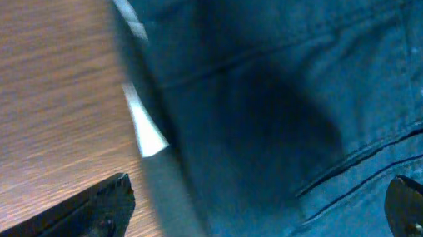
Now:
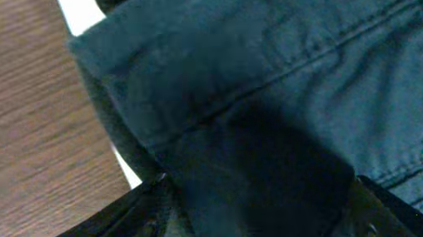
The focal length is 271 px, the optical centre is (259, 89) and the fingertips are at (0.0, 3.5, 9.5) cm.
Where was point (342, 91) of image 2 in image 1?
[334, 66]
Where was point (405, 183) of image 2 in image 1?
[374, 155]
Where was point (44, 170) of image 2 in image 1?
[61, 105]
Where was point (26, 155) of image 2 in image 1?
[46, 90]
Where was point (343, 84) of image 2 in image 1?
[335, 60]
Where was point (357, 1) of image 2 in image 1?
out of view
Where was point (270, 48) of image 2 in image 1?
[281, 20]
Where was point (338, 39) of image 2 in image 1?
[336, 23]
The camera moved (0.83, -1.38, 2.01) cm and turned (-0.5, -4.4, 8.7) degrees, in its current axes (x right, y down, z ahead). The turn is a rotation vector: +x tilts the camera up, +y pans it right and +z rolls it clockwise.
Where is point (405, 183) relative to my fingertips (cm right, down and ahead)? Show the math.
In image 1: (374, 155)
Lens distortion: small
With the camera's turn undone = (374, 155) rotated by (0.5, 4.4, -8.7) degrees = (408, 135)
Disparity in y = 135 - 183 = -48 px
Pixels from centre = 135 - 89 = 46 px
Depth = (focal length * move down - pixels from centre * move ahead) / disparity = (271 * (-1.38) - 46 * 2.01) / (-48) = (-373.98 - 92.46) / (-48) = -466.44 / (-48) = 9.7 cm
Right of the camera = (x - centre x) * depth / focal length = (405 - 259) * 9.7 / 271 = 5.2 cm
Down from the camera = (y - centre y) * depth / focal length = (183 - 89) * 9.7 / 271 = 3.4 cm
From the fingertips = (right, down, depth) - fingertips = (5.2, 3.4, 9.7) - (0.0, 3.5, 9.5) = (5.2, -0.1, 0.2) cm
Between the fingers? no
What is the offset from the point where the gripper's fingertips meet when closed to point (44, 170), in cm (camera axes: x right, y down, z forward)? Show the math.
In image 1: (61, 105)
Lens distortion: small
With the camera's turn undone = (61, 105) rotated by (0.5, 4.4, -8.7) degrees = (96, 129)
Disparity in x = 96 - 44 = 52 px
Pixels from centre = 96 - 259 = -163 px
Depth = (focal length * move right - pixels from centre * move ahead) / disparity = (271 * 0.83 - (-163) * 2.01) / 52 = (224.93 - (-327.63)) / 52 = 552.56 / 52 = 10.6 cm
Right of the camera = (x - centre x) * depth / focal length = (44 - 259) * 10.6 / 271 = -8.4 cm
Down from the camera = (y - centre y) * depth / focal length = (170 - 89) * 10.6 / 271 = 3.2 cm
From the fingertips = (right, down, depth) - fingertips = (-8.4, 3.2, 10.6) - (0.0, 3.5, 9.5) = (-8.4, -0.3, 1.1) cm
Between the fingers? no
